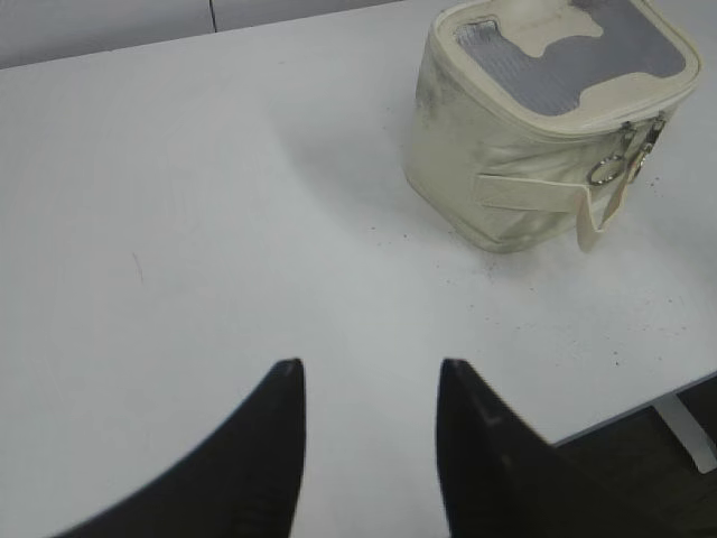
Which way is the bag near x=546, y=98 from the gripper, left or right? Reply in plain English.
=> Compared with the jaws, the bag near x=546, y=98 is off to the right.
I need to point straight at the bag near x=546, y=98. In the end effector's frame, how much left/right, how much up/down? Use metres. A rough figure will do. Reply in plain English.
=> Aligning the claw with the bag near x=546, y=98 in the end effector's frame takes 0.12 metres right and 0.04 metres up.
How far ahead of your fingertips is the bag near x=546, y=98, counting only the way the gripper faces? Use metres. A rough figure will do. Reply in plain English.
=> The along-axis distance from the fingertips to the bag near x=546, y=98 works out to 0.28 metres.
